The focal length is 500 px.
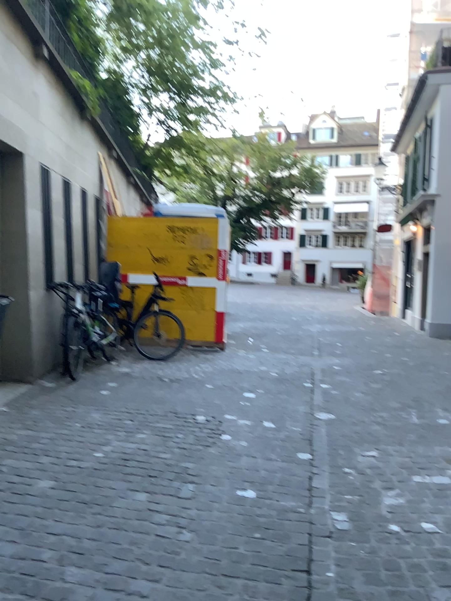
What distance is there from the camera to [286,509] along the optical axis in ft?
8.89

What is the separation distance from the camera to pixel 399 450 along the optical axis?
3600mm

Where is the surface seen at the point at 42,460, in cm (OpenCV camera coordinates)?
(-116, 105, 317)

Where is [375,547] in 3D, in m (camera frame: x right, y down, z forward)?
(0.71, 1.19, 2.35)

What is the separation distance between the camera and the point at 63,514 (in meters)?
2.50

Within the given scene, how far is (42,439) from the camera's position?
3555 millimetres

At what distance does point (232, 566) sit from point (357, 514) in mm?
834

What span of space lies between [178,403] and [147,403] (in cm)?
28

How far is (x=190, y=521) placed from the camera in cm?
252

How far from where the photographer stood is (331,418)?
4.37 metres

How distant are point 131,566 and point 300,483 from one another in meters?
1.25

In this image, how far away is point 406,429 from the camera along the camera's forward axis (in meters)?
4.04

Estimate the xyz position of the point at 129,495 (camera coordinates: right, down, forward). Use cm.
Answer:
(-52, 111, 275)

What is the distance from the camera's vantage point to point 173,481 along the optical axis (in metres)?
2.96

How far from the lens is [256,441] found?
12.3 feet
